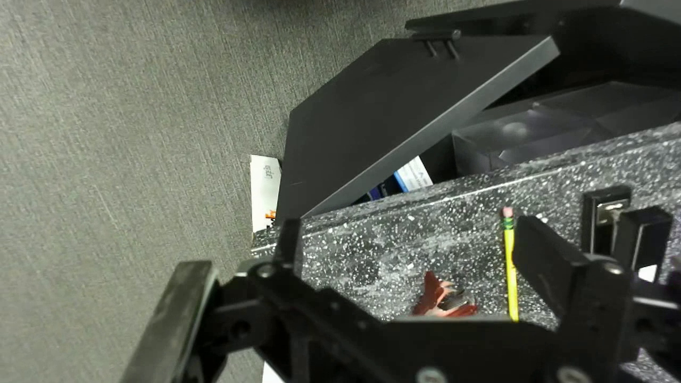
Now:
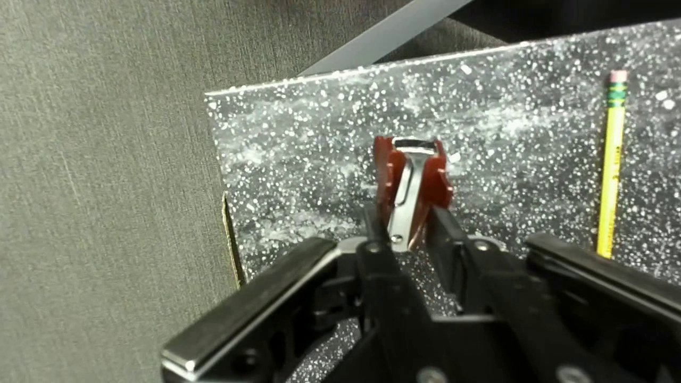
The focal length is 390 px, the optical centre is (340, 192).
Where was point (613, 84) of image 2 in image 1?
[504, 217]
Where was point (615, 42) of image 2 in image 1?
[504, 191]
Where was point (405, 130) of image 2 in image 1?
[376, 255]
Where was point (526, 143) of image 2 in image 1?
[455, 252]
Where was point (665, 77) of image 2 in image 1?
[539, 206]
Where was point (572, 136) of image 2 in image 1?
[484, 245]
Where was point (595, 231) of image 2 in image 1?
[506, 296]
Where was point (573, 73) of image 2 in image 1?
[479, 211]
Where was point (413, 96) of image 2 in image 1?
[379, 236]
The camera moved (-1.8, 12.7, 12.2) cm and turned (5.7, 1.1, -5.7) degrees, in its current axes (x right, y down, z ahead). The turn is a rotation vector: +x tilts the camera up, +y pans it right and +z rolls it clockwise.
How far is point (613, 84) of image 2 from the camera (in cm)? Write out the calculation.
In image 1: (504, 217)
Lens distortion: small
Without the rotation = (504, 217) rotated by (-5.7, -1.1, 5.7) degrees = (492, 272)
Parallax in y = 272 - 84 = 188 px
Pixels from centre = 272 - 192 = 80 px
Depth = (focal length * move down - pixels from centre * move ahead) / parallax = (390 * 12.7 - 80 * 12.2) / 188 = (4953 - 976) / 188 = 3977 / 188 = 21.2 cm
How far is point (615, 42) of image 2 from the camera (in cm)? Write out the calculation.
In image 1: (504, 191)
Lens distortion: small
Without the rotation = (504, 191) rotated by (-5.7, -1.1, 5.7) degrees = (494, 246)
Parallax in y = 246 - 42 = 204 px
Pixels from centre = 246 - 192 = 54 px
Depth = (focal length * move down - pixels from centre * move ahead) / parallax = (390 * 12.7 - 54 * 12.2) / 204 = (4953 - 658.8) / 204 = 4294.2 / 204 = 21.1 cm
